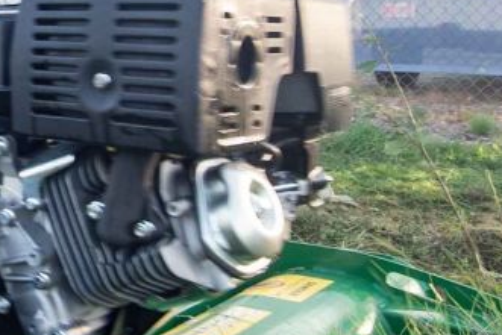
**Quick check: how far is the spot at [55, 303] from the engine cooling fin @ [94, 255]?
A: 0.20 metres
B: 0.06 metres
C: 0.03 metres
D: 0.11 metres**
B

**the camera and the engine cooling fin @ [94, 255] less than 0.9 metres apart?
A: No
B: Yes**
A

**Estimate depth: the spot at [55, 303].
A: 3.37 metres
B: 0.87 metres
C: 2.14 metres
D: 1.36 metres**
D

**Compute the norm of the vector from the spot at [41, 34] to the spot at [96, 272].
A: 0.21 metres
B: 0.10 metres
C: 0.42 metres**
A

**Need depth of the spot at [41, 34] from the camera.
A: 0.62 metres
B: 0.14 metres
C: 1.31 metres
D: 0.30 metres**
C

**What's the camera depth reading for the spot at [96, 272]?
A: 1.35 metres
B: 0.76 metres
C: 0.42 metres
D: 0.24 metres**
A

